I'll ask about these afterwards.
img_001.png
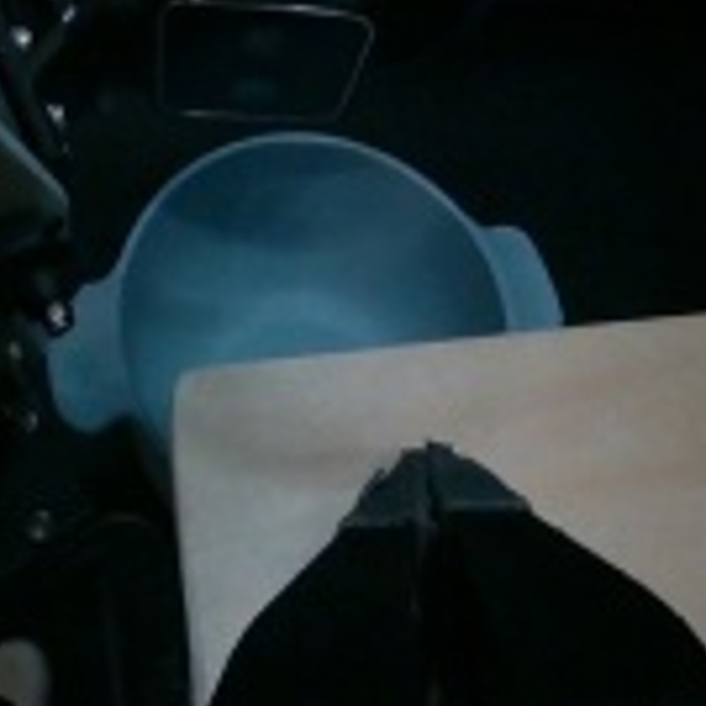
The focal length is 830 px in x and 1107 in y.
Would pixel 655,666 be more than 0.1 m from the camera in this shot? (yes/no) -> no
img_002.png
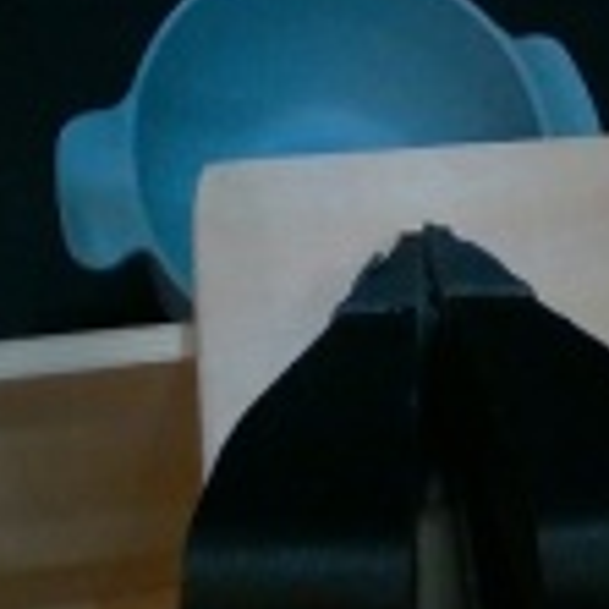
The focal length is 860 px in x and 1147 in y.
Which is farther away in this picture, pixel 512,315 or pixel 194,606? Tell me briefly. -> Farther: pixel 512,315
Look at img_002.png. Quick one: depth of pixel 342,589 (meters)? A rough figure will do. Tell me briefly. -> It's roughly 0.07 m from the lens.
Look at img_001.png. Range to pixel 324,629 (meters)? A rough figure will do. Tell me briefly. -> Roughly 0.09 m.
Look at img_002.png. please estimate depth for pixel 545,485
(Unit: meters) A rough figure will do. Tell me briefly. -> Pixel 545,485 sits about 0.08 m away.
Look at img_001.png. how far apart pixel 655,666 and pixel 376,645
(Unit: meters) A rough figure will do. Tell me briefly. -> I get 0.03 m.
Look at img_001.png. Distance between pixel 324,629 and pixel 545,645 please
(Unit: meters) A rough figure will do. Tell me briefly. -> Estimated: 0.02 m.
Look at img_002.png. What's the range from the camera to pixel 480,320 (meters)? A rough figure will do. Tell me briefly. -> Roughly 0.11 m from the viewpoint.
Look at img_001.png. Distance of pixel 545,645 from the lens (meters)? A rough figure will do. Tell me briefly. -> I'd say 0.08 m.
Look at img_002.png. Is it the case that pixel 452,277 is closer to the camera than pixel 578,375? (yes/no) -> no
